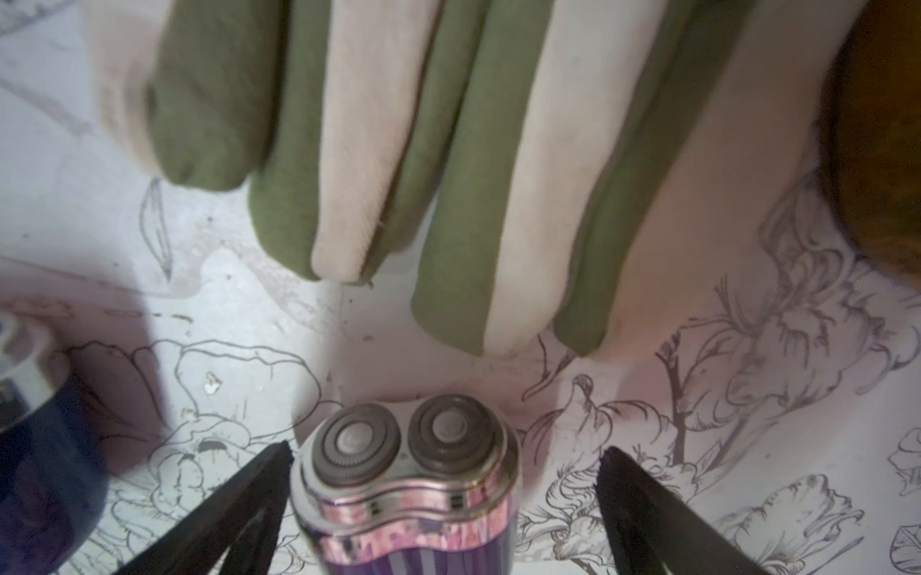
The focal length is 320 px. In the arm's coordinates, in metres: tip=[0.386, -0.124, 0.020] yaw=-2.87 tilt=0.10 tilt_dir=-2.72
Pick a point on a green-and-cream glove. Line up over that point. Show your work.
Green-and-cream glove: at (348, 149)
Going straight down, the gripper lands at: (442, 434)
Error right in the image ~ -0.017 m
Error up in the image ~ 0.081 m
Image right, in the arm's axes = (cos(yaw), sin(yaw)) = (cos(-2.87), sin(-2.87)) = (-0.963, -0.268)
Image up, in the arm's axes = (-sin(yaw), cos(yaw)) = (0.268, -0.963)
Move = error right * image right + error up * image up = -0.017 * (-0.963, -0.268) + 0.081 * (0.268, -0.963) = (0.038, -0.073) m
Target = tip + move = (0.386, -0.124) + (0.038, -0.073) = (0.424, -0.197) m
Length of the move = sqrt(0.038**2 + (-0.073)**2) = 0.082 m
Lined up before the move (within 0.02 m)? 0.082 >= 0.02, so no
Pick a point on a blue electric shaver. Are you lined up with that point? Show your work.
Blue electric shaver: at (407, 478)
Going straight down, the gripper lands at: (442, 434)
Error right in the image ~ -0.011 m
Error up in the image ~ 0.022 m (as if seen from straight overhead; perspective puts the point's pixel below the landing spot)
Image right, in the arm's axes = (cos(yaw), sin(yaw)) = (cos(-2.87), sin(-2.87)) = (-0.963, -0.268)
Image up, in the arm's axes = (-sin(yaw), cos(yaw)) = (0.268, -0.963)
Move = error right * image right + error up * image up = -0.011 * (-0.963, -0.268) + 0.022 * (0.268, -0.963) = (0.016, -0.018) m
Target = tip + move = (0.386, -0.124) + (0.016, -0.018) = (0.402, -0.142) m
Length of the move = sqrt(0.016**2 + (-0.018)**2) = 0.024 m
Lined up (within 0.02 m)? 0.024 >= 0.02, so no
